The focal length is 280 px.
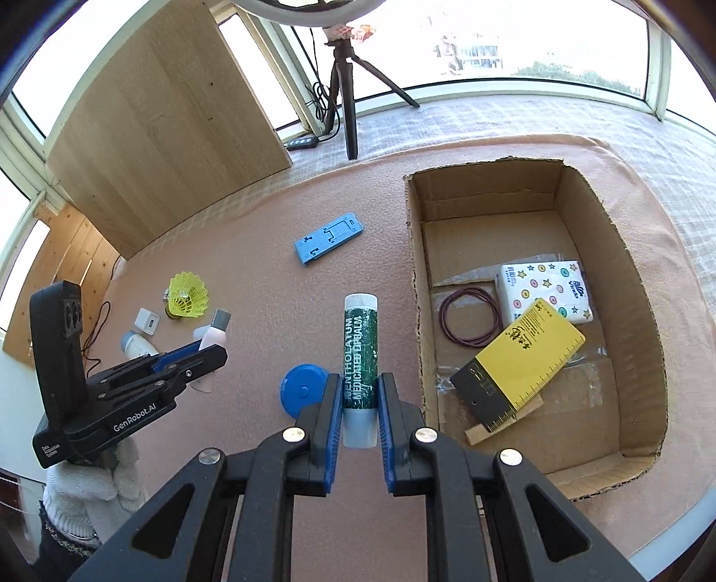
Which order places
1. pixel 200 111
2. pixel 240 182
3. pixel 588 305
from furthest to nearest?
pixel 240 182, pixel 200 111, pixel 588 305

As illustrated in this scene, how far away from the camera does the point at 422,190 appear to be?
8.64 inches

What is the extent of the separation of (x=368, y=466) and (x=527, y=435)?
11.5cm

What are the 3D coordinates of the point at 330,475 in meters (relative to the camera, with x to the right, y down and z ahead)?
(-0.008, 0.043, 0.063)

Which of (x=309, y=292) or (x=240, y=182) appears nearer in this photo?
(x=309, y=292)

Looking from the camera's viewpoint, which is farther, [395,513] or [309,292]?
[309,292]

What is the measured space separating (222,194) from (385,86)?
367 millimetres

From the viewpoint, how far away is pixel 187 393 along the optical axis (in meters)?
0.265

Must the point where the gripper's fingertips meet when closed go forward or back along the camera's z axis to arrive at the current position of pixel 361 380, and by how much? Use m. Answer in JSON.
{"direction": "back", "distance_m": 0.022}

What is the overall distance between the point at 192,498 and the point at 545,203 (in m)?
0.308

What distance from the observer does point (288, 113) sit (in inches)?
16.34

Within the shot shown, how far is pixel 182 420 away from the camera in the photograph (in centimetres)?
25.2

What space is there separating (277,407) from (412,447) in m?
0.180

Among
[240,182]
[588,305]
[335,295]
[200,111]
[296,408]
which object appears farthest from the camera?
[240,182]

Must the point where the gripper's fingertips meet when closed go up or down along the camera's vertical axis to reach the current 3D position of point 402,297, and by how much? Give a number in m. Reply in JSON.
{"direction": "up", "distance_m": 0.047}

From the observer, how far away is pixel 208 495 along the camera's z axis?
0.046 metres

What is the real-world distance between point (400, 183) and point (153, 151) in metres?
0.423

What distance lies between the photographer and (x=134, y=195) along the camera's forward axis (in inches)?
14.91

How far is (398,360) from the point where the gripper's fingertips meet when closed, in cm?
8.4

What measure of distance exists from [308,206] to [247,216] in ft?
0.355

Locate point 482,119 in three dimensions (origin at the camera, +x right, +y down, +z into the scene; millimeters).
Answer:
(189, -293, 317)

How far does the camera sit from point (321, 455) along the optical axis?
6.7cm

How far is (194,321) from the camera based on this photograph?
1.015 ft

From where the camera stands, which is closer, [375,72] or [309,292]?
[309,292]

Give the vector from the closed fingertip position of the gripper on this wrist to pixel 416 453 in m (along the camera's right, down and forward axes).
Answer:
(0.015, 0.004, -0.059)

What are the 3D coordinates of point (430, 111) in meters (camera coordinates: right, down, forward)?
(0.118, -0.329, 0.359)

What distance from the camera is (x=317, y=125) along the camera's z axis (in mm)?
396
